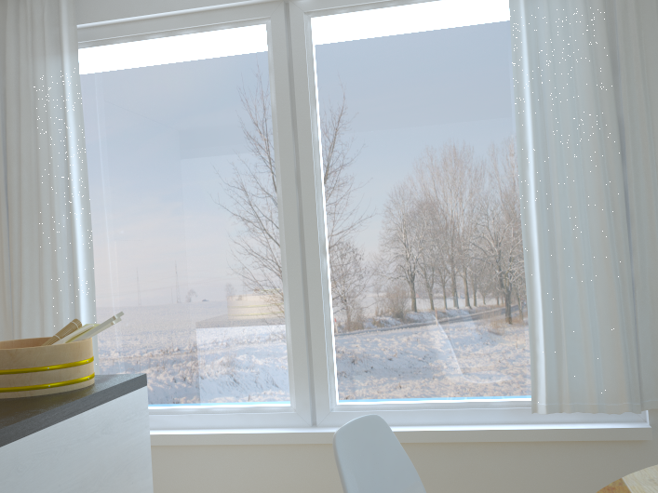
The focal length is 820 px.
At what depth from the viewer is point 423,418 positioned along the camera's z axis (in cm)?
359

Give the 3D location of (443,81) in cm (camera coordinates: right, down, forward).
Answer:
(50, -72, 361)

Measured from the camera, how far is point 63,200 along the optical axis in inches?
148

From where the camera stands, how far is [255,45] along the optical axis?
3752 millimetres

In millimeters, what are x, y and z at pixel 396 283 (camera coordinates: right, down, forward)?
(291, 160, 3641)

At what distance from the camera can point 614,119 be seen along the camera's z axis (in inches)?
130

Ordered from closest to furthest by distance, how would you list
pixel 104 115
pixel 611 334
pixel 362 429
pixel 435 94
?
1. pixel 362 429
2. pixel 611 334
3. pixel 435 94
4. pixel 104 115

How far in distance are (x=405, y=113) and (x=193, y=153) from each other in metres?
0.99

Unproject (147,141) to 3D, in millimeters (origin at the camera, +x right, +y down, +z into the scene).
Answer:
(-858, -495, 3837)

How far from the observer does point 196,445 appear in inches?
145

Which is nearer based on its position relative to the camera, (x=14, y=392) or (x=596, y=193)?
(x=14, y=392)

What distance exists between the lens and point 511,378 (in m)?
3.56

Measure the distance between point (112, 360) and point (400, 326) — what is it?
1.37 meters

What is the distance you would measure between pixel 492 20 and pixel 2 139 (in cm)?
230

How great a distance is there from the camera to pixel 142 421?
2601 millimetres

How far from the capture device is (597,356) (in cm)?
330

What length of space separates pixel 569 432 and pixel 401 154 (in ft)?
4.37

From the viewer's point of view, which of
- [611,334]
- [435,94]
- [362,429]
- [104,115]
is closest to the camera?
[362,429]

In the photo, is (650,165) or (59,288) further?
(59,288)

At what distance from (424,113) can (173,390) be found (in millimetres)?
1702

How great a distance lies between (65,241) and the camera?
12.3 feet

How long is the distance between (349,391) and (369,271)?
54 cm

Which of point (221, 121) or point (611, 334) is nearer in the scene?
point (611, 334)
